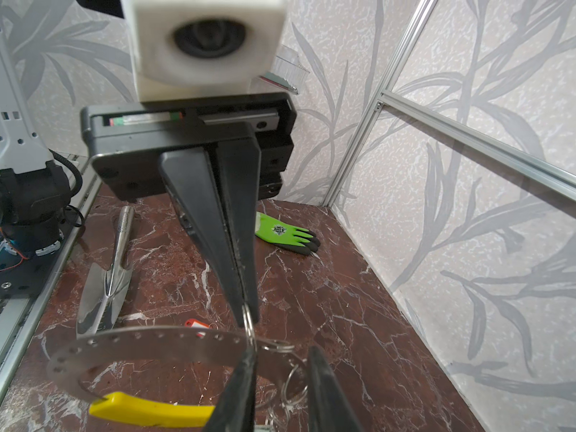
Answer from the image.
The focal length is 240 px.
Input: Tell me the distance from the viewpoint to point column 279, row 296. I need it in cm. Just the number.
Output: 51
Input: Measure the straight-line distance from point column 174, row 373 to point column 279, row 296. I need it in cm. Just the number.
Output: 23
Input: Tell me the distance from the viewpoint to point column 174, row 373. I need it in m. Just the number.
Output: 0.34
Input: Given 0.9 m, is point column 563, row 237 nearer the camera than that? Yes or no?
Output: yes
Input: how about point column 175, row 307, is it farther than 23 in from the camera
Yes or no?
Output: no
